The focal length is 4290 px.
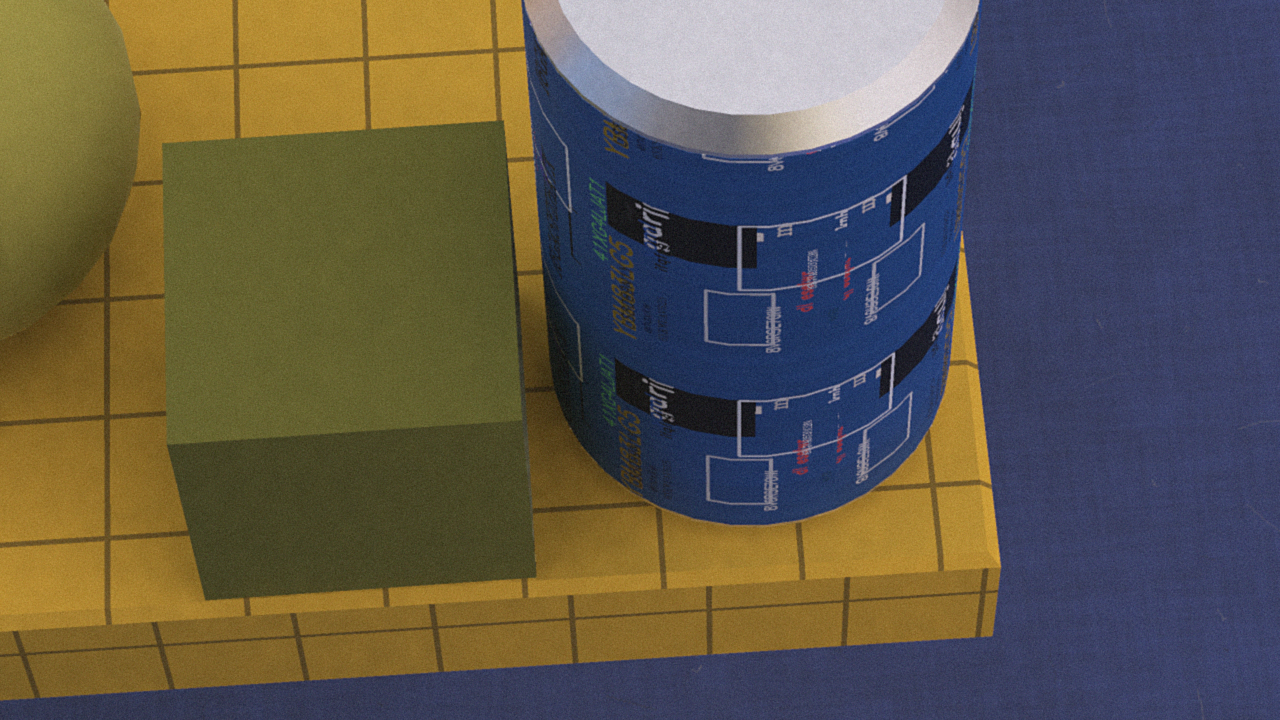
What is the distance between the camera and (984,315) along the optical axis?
57.51 inches

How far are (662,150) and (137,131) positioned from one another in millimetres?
131

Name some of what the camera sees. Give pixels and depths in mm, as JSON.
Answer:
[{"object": "can", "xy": [750, 239], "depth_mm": 613}]

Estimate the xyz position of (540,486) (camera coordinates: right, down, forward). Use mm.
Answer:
(-16, 21, 702)

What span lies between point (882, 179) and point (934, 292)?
0.170 feet

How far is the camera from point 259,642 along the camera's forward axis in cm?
70.3

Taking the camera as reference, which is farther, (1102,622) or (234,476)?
(1102,622)

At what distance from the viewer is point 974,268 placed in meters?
1.47

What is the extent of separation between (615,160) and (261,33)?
6.13 inches

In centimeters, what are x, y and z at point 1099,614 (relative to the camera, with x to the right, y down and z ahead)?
(15.0, 8.3, 140.5)

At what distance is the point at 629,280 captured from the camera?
63.5cm

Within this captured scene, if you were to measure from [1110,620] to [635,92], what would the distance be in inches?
32.79

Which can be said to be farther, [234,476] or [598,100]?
[234,476]

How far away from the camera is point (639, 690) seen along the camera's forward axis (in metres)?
1.40

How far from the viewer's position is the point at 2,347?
717mm

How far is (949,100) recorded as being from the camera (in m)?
0.61

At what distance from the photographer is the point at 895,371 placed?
665 millimetres
